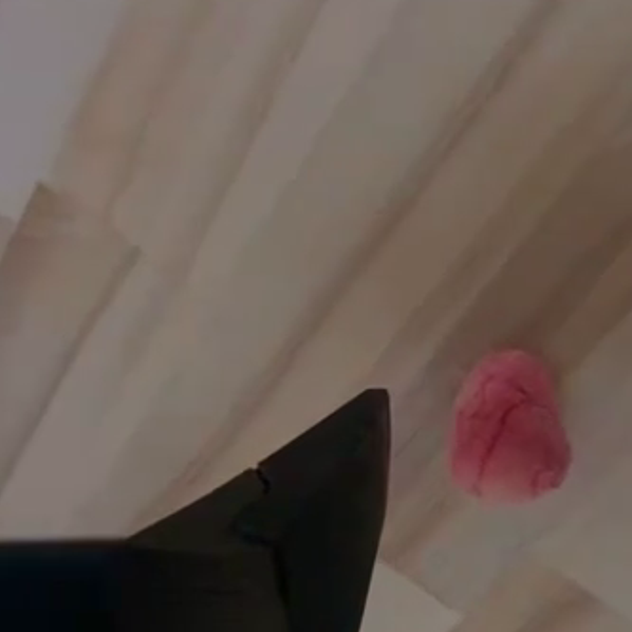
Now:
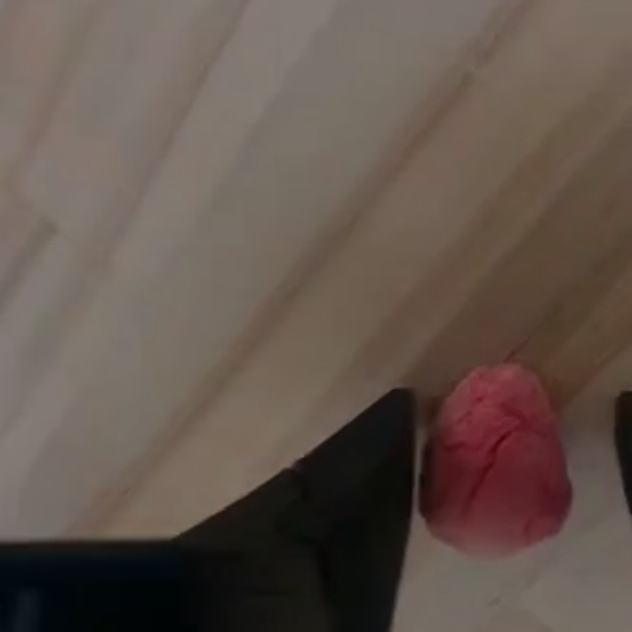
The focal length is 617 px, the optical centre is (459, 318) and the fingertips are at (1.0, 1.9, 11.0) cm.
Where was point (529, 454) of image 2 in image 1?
[533, 422]
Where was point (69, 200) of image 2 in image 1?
[153, 226]
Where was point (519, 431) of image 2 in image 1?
[524, 404]
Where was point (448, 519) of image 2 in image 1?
[469, 476]
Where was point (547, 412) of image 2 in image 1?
[547, 388]
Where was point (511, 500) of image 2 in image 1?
[519, 459]
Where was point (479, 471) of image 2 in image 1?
[491, 436]
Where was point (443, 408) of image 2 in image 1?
[463, 385]
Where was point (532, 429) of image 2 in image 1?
[535, 403]
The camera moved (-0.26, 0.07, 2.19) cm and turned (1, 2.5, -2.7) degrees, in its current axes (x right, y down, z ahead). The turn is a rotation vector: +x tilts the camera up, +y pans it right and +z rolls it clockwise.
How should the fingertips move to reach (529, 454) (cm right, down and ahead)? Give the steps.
In image 1: (533, 422)
Lens distortion: small
Without the rotation = (533, 422) rotated by (-1, -2.5, 2.7) degrees = (501, 435)
Disparity in x = 501 - 529 = -28 px
Pixels from centre = 501 - 459 = 42 px
Depth = (focal length · move right - pixels from centre · move ahead) / disparity = (617 · (-0.26) - 42 · 2.19) / (-28) = (-160.42 - 91.98) / (-28) = -252.4 / (-28) = 9.0 cm
Right of the camera = (x - centre x) · depth / focal length = (529 - 459) · 9.0 / 617 = 1.0 cm
Down from the camera = (y - centre y) · depth / focal length = (454 - 318) · 9.0 / 617 = 2.0 cm
Offset = (right, down, depth) - fingertips = (1.0, 2.0, 9.0) - (1.0, 1.9, 11.0) = (0.0, 0.1, -2.0) cm
Would the fingertips close on that exact spot? yes
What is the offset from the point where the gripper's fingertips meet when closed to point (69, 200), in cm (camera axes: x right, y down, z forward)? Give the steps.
In image 1: (153, 226)
Lens distortion: small
Without the rotation = (153, 226) rotated by (-1, -2.5, 2.7) degrees = (124, 220)
Disparity in x = 124 - 69 = 55 px
Pixels from centre = 124 - 459 = -335 px
Depth = (focal length · move right - pixels from centre · move ahead) / disparity = (617 · (-0.26) - (-335) · 2.19) / 55 = (-160.42 - (-733.65)) / 55 = 573.23 / 55 = 10.4 cm
Right of the camera = (x - centre x) · depth / focal length = (69 - 459) · 10.4 / 617 = -6.6 cm
Down from the camera = (y - centre y) · depth / focal length = (200 - 318) · 10.4 / 617 = -2.0 cm
Offset = (right, down, depth) - fingertips = (-6.6, -2.0, 10.4) - (1.0, 1.9, 11.0) = (-7.6, -3.9, -0.6) cm
Would the fingertips close on that exact spot? no
